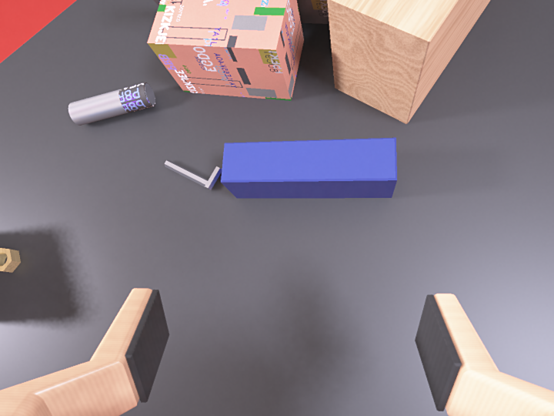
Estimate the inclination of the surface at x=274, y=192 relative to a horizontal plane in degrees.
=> 90 deg
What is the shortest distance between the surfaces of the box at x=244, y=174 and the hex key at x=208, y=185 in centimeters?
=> 0.9 centimeters
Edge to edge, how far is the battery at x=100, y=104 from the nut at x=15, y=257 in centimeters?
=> 8.3 centimeters
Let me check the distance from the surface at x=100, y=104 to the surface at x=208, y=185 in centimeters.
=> 8.5 centimeters
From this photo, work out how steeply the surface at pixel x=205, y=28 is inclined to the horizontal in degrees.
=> 0 deg
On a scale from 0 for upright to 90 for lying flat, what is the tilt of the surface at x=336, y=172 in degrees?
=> 90 deg
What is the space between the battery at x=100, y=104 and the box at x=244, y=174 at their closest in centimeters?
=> 6.7 centimeters
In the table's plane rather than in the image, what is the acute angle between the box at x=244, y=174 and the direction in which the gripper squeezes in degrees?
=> 2 deg
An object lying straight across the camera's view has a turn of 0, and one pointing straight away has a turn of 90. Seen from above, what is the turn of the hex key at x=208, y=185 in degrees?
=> 29 deg
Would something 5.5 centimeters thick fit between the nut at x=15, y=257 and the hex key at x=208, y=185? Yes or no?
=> yes
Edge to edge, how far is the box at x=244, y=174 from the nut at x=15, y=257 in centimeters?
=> 13.5 centimeters
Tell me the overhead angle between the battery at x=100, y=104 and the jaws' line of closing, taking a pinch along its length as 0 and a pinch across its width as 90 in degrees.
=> 11 deg
